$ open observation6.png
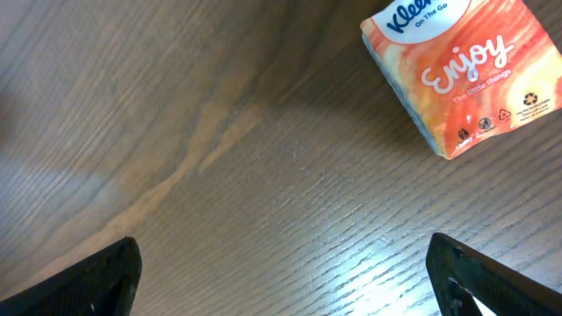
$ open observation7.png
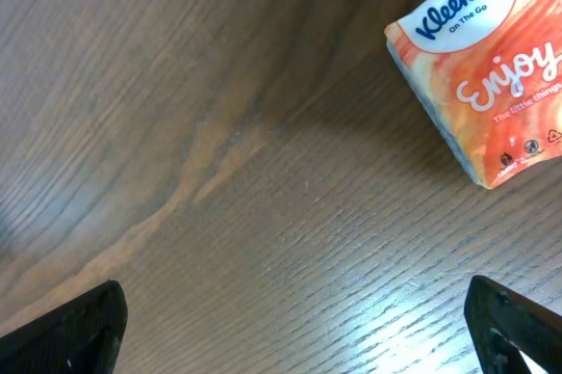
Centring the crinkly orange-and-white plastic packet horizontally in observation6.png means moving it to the left.
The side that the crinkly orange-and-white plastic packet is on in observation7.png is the right.
